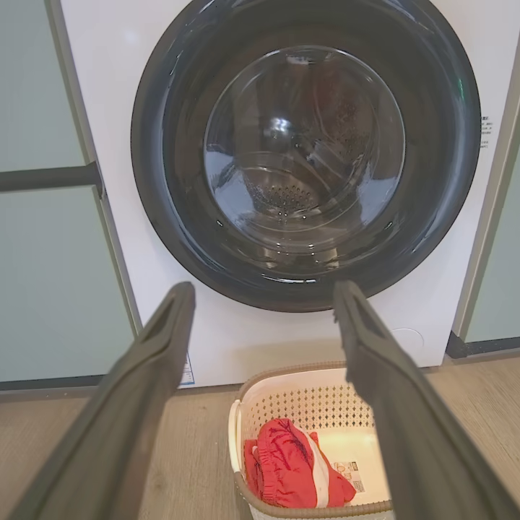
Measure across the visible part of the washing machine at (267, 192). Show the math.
Real size ≈ 58.4 cm
Opposite edges: (105, 192), (484, 192)
Apparent size = 484 - 105 = 379 px
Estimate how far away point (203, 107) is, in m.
0.48
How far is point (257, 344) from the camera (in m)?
0.68
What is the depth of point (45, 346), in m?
0.65
